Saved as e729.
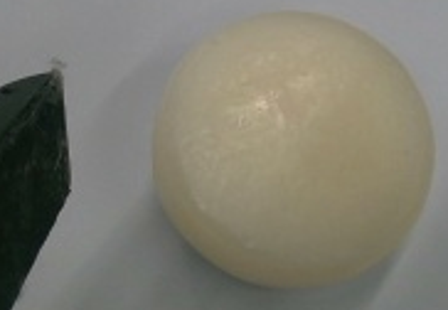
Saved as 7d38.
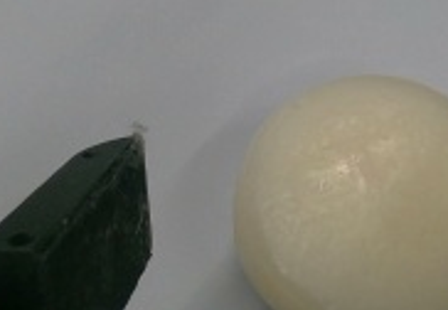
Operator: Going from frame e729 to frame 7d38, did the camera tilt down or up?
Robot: up
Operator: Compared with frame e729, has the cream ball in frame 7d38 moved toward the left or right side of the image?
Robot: right
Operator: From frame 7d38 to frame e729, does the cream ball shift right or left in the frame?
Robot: left
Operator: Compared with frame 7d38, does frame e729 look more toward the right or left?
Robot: right
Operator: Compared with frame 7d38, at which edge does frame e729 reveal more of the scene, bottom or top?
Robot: bottom
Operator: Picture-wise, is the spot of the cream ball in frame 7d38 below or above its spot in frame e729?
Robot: below
